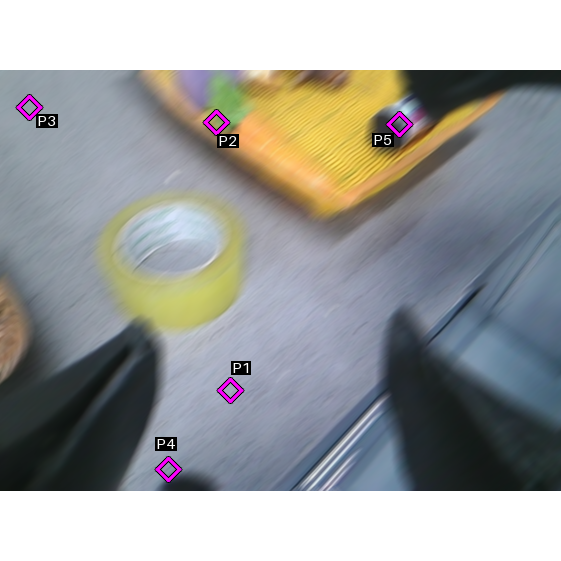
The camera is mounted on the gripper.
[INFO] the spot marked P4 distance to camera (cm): 27.2
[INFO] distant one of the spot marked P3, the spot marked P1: spot marked P3
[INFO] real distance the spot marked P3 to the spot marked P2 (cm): 25.2
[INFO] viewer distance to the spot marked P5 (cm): 46.4
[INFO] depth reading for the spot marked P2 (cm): 47.5
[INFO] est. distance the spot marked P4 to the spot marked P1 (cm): 6.3
